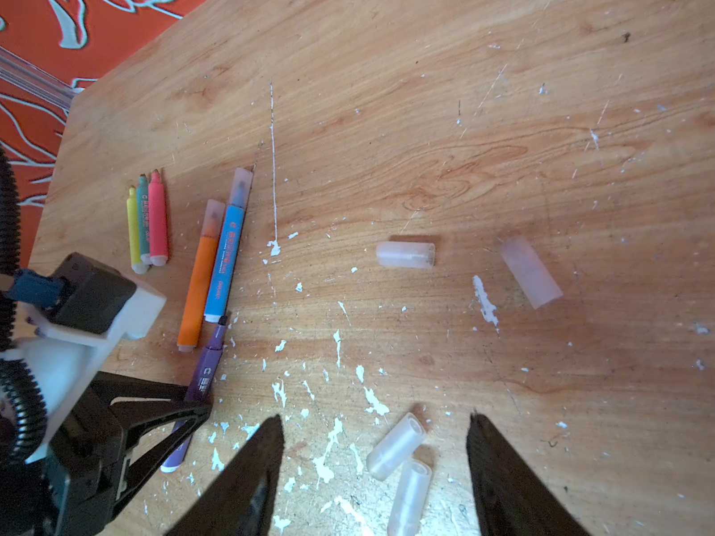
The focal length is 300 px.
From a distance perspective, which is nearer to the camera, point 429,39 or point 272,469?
point 272,469

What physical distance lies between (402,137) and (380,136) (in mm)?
19

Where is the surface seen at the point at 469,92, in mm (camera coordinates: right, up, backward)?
(78, 114, -200)

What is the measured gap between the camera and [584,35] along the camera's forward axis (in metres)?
0.170

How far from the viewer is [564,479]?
13.8 centimetres

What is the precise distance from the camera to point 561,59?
0.174m

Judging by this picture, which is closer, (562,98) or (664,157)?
(664,157)

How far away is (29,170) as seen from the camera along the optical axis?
0.599m

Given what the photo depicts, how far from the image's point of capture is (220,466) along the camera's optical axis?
0.807ft

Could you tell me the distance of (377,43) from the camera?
252 mm

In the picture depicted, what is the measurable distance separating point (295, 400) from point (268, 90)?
281mm

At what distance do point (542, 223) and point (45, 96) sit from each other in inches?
35.16

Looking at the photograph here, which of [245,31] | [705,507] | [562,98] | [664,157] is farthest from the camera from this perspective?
[245,31]

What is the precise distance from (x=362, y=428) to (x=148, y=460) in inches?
6.05

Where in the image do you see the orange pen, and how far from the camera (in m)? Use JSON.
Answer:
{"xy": [199, 286], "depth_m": 0.287}

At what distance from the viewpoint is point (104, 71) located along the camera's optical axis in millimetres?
589

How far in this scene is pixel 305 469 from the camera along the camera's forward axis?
0.683 ft

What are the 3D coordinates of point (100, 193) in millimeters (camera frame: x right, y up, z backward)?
(-376, 103, -464)
